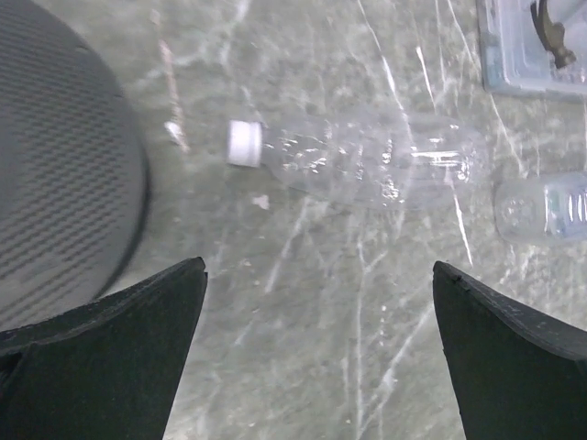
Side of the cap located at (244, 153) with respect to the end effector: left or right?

left

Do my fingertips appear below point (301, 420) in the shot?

No

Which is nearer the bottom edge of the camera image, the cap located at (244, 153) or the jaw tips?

The jaw tips

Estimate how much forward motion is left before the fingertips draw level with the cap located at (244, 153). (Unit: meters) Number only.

0.122

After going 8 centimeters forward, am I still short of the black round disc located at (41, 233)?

No

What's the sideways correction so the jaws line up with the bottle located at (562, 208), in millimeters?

right by 210

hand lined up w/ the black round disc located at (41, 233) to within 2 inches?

No

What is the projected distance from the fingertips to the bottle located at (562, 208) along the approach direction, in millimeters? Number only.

154

